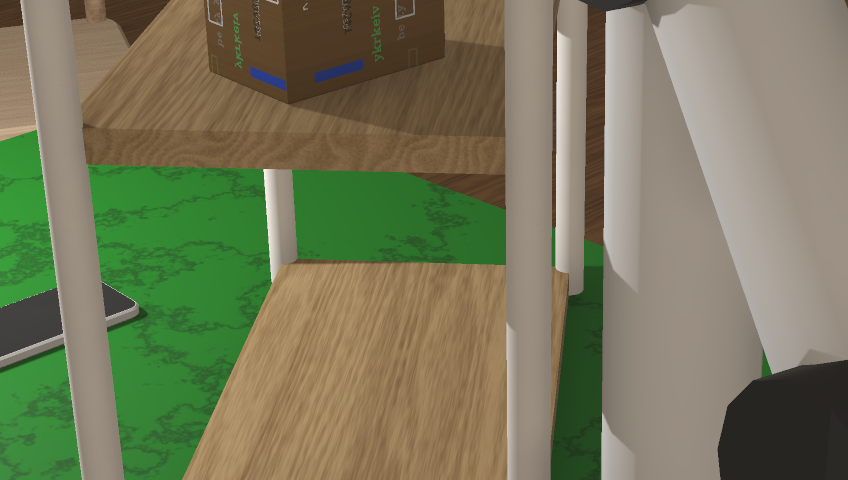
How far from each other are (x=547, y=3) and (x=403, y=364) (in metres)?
0.454

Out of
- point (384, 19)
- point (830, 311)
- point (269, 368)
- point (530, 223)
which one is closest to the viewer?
point (830, 311)

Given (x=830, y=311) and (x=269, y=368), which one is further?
(x=269, y=368)

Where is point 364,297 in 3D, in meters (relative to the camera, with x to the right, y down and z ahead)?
(-0.042, 0.041, 1.227)

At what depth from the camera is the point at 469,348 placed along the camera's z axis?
1.154 metres

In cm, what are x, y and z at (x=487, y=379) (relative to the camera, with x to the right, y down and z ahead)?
(4.1, 9.0, 111.5)

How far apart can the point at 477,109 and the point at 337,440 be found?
32.7cm

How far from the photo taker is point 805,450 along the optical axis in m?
0.542

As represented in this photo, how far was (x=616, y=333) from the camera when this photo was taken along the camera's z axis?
71.7cm

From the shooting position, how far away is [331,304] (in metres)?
1.218

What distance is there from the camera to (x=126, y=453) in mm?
1078

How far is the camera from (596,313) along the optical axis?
1234 millimetres

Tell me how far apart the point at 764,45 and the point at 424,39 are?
0.281 meters

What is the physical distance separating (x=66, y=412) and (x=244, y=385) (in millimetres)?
119

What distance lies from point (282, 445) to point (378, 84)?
0.305 metres

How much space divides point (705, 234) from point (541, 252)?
0.110 meters

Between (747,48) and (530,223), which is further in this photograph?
(530,223)

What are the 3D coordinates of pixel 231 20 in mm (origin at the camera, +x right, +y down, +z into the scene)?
(-92, -104, 819)

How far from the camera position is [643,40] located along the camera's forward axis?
654mm

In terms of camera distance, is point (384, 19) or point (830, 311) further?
point (384, 19)

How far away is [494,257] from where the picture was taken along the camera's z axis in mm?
1323

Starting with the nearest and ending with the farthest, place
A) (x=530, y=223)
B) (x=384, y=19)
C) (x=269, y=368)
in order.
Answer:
1. (x=530, y=223)
2. (x=384, y=19)
3. (x=269, y=368)

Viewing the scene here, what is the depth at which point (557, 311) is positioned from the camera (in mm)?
1199
